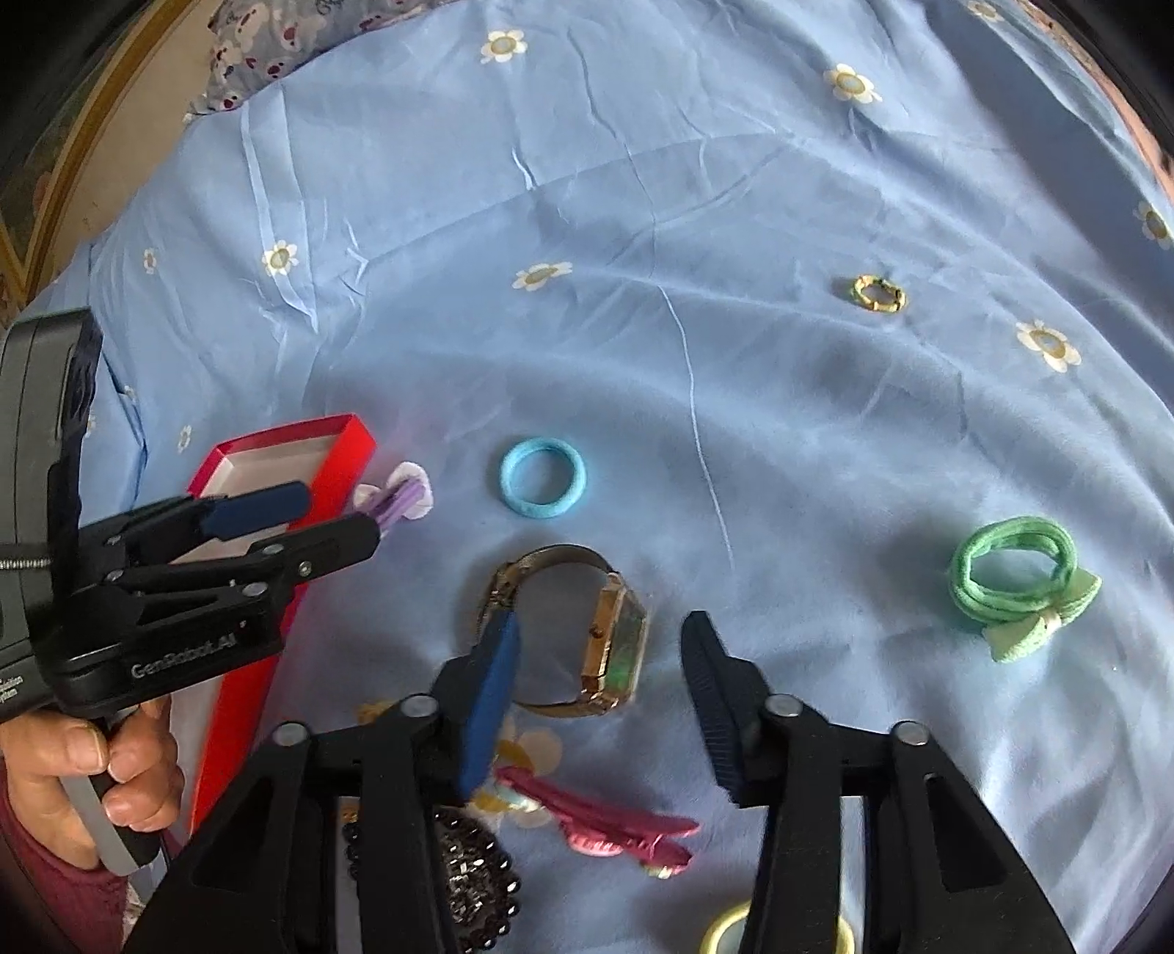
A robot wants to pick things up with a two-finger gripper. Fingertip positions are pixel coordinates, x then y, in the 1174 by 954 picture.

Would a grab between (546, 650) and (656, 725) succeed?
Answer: Yes

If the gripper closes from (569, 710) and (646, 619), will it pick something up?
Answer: No

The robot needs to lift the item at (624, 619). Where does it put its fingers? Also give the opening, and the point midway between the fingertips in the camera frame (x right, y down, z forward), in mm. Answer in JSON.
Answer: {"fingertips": [[565, 638], [661, 699]], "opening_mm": 36, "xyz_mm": [4, 48, 127]}

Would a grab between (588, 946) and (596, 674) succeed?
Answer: No

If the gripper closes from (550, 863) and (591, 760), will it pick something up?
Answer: Yes

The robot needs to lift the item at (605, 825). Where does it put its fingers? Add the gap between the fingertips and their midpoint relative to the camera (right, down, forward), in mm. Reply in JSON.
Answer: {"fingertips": [[571, 859], [638, 775]], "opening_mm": 32, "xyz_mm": [2, 85, 100]}

